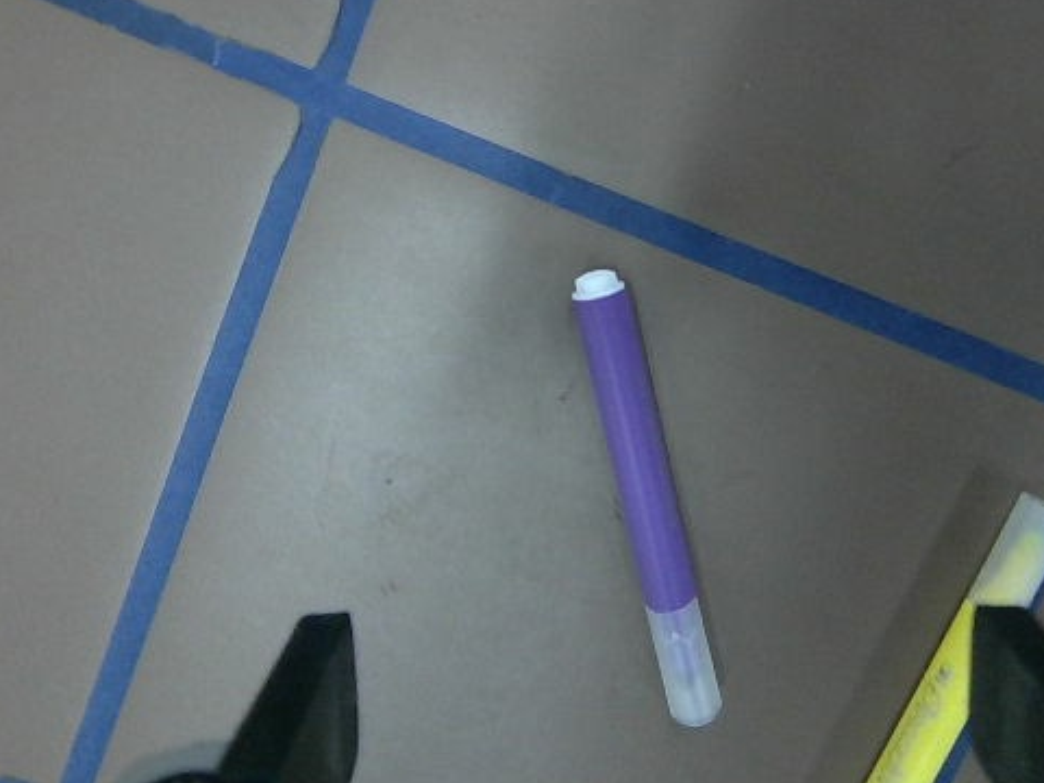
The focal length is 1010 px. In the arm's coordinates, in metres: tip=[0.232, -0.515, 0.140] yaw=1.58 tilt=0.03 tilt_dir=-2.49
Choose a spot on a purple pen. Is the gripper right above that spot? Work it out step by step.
Purple pen: at (642, 490)
Where the gripper would land: (635, 444)
Gap right in the image: about 0.002 m
Gap up in the image: about -0.013 m
Image right, in the arm's axes = (cos(yaw), sin(yaw)) = (cos(1.58), sin(1.58)) = (-0.009, 1.000)
Image up, in the arm's axes = (-sin(yaw), cos(yaw)) = (-1.000, -0.009)
Move = gap right * image right + gap up * image up = 0.002 * (-0.009, 1.000) + (-0.013) * (-1.000, -0.009) = (0.013, 0.002) m
Target = tip + move = (0.232, -0.515) + (0.013, 0.002) = (0.245, -0.513) m
Distance to move = sqrt(0.013^2 + 0.002^2) = 0.013 m
Lined up (within 0.02 m)? 0.013 < 0.02, so yes
